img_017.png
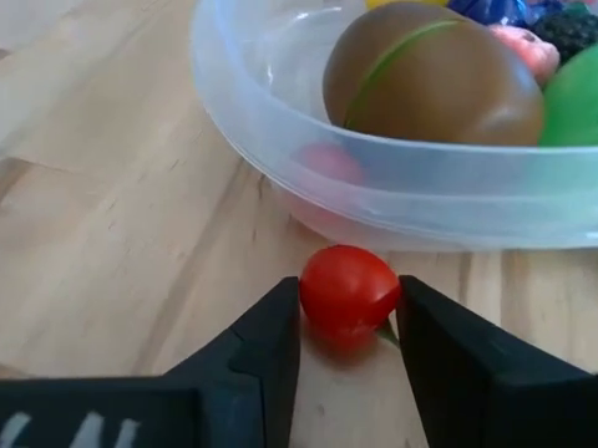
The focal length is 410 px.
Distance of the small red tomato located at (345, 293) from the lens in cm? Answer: 9.7 cm
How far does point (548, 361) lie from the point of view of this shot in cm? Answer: 6.0 cm
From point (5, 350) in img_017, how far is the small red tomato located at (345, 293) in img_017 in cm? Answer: 8.9 cm
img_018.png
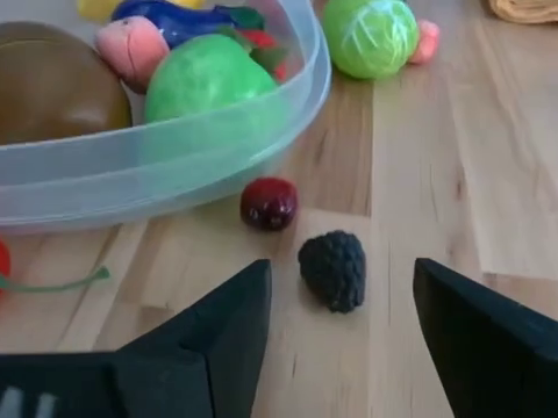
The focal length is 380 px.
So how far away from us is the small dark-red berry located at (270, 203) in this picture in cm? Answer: 14.0 cm
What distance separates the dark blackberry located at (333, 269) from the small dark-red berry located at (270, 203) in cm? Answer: 3.5 cm
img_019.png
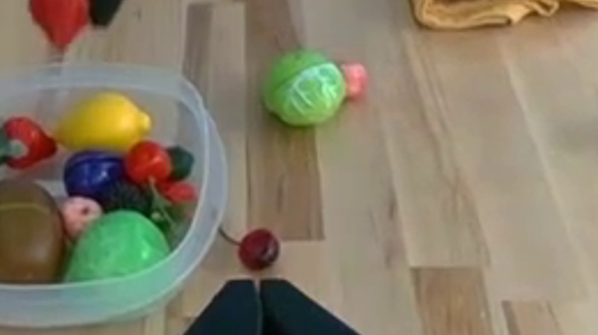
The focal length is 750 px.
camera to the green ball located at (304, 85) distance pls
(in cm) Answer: 45.6 cm
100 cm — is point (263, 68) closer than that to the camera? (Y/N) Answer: Y
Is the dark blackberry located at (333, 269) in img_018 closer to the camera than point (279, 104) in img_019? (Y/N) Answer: Y
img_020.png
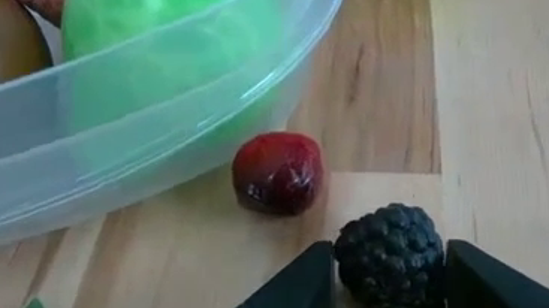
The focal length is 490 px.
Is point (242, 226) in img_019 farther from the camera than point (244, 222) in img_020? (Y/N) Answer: Y
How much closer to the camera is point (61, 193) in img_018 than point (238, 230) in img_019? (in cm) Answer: 30.8 cm
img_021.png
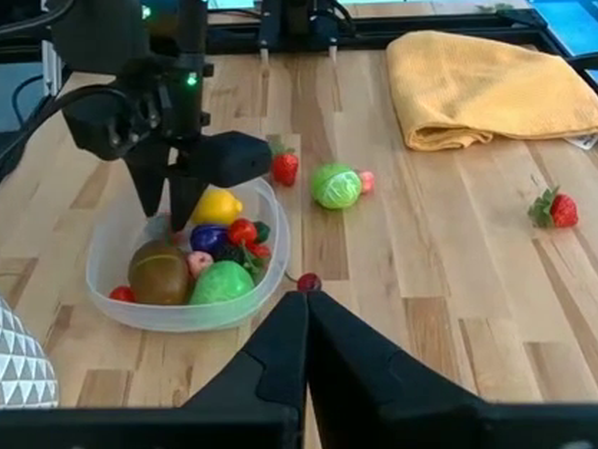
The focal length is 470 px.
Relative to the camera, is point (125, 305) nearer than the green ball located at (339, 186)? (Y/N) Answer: Y
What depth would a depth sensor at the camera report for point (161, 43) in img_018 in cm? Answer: 14.5 cm
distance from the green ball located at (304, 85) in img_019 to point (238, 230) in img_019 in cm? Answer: 9.9 cm
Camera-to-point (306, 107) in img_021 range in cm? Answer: 62.3 cm
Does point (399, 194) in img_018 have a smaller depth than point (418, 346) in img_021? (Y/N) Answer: Y
